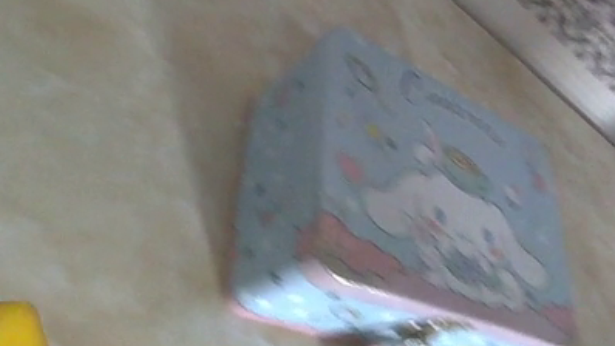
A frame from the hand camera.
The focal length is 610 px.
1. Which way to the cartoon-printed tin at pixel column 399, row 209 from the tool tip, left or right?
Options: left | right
right
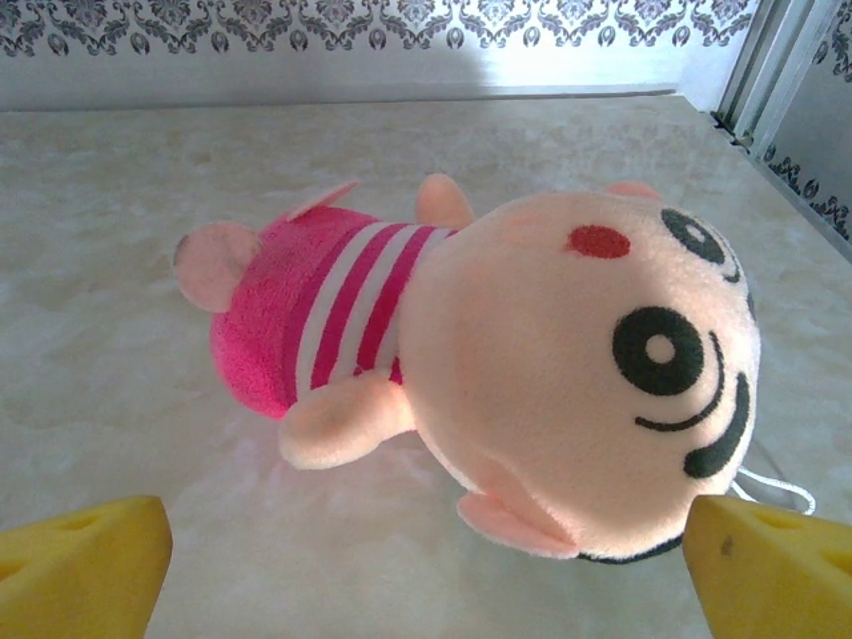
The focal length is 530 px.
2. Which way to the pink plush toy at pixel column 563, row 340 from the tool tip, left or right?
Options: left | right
right
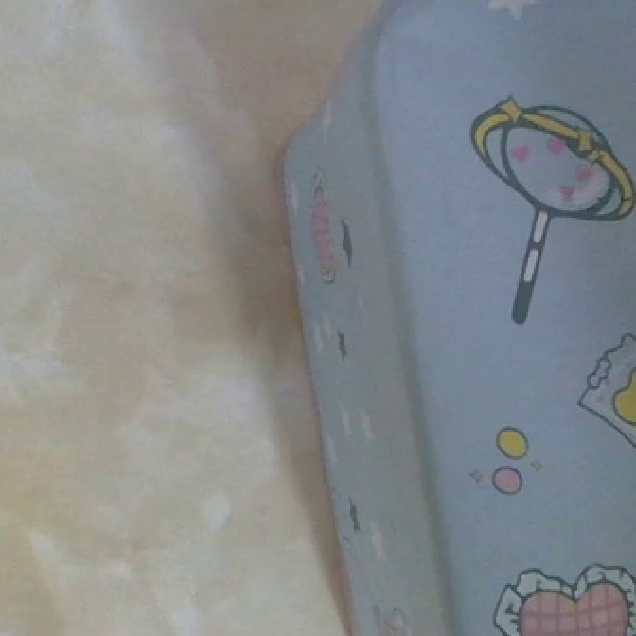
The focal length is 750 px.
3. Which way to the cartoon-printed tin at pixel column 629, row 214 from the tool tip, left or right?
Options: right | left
right
